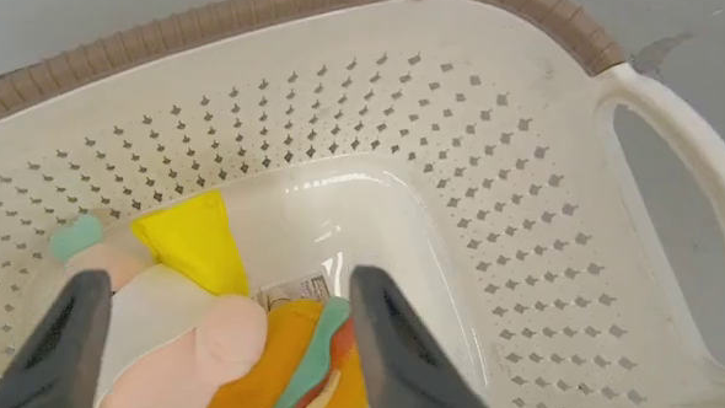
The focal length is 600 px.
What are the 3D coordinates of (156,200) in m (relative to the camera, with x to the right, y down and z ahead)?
(-0.112, -0.002, 0.312)

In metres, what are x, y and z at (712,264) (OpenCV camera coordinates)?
(0.199, 0.036, 0.383)

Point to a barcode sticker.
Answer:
(295, 290)

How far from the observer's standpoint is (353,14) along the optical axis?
8.63 inches

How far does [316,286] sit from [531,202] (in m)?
0.12

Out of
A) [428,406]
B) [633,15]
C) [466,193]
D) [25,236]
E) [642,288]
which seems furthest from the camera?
[633,15]

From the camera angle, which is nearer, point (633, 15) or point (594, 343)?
point (594, 343)

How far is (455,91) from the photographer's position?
27.1 cm

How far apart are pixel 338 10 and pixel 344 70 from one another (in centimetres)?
4.1

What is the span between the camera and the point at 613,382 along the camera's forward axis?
0.26 m

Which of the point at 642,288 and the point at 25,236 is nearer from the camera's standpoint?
the point at 642,288

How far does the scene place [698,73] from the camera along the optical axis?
1.339 feet

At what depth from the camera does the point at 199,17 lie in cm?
20.3

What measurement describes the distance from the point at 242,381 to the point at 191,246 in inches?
2.61

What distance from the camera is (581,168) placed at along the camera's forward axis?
0.805ft

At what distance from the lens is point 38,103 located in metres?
0.20

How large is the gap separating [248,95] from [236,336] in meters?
0.10

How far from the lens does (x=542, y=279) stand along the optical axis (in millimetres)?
286
